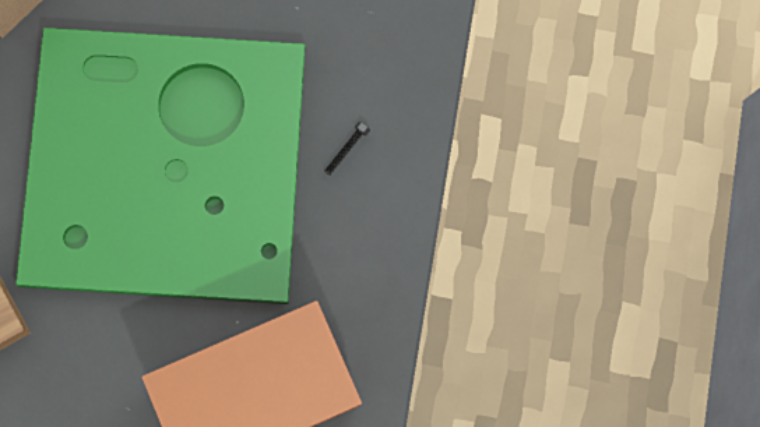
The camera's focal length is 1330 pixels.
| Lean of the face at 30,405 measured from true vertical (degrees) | 90° |
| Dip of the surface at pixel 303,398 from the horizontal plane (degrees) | 0° |
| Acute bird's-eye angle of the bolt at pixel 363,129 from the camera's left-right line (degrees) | 53° |
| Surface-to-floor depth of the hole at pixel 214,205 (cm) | 1.0 cm |
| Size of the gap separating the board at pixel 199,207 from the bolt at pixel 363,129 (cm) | 1.6 cm |
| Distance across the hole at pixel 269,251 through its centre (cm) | 1.0 cm |
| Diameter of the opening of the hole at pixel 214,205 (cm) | 1.1 cm |
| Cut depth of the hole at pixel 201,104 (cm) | 1.0 cm |
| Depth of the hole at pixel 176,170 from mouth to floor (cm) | 0.3 cm |
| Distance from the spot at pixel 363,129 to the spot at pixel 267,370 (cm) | 16.7 cm |
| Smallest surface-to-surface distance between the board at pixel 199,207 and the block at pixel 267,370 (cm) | 1.1 cm |
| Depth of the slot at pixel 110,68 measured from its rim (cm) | 0.3 cm |
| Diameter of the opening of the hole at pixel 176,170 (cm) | 1.4 cm |
